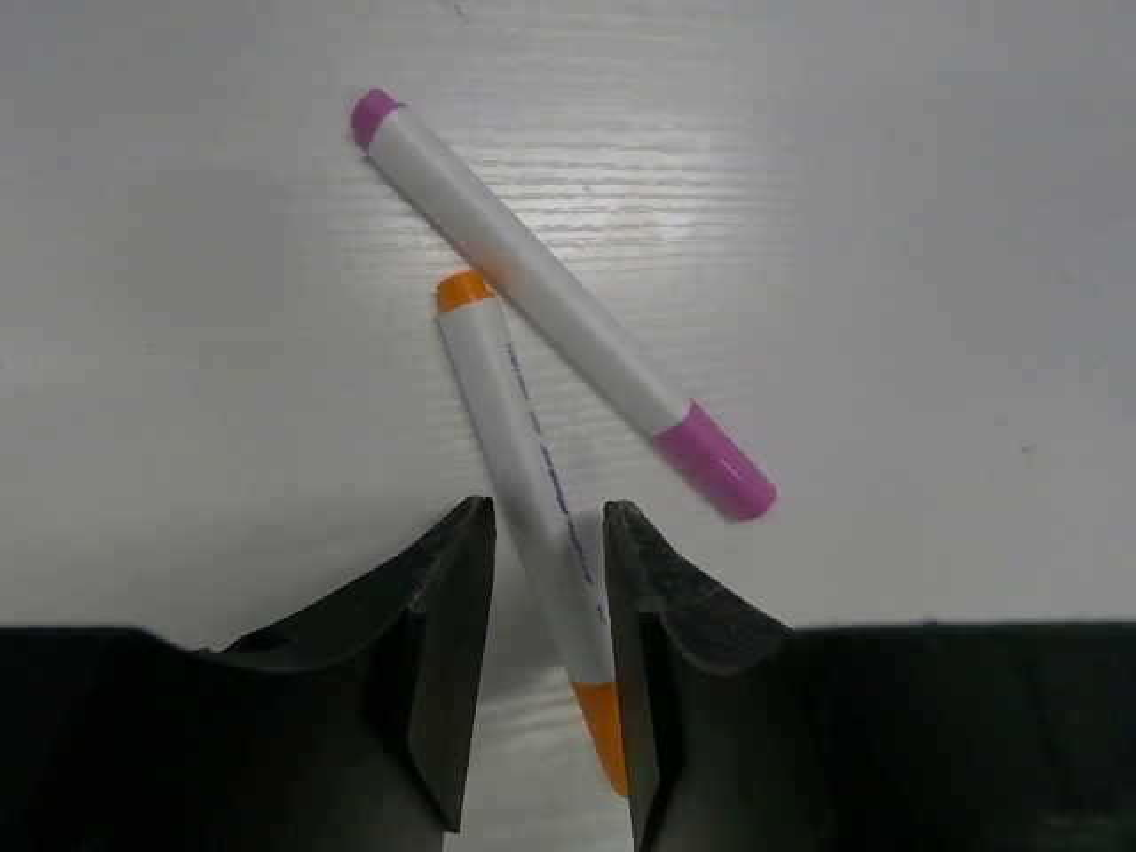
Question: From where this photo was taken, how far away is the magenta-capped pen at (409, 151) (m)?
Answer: 0.140m

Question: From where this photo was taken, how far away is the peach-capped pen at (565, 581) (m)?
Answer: 0.154m

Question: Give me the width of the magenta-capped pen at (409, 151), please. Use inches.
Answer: 0.5in

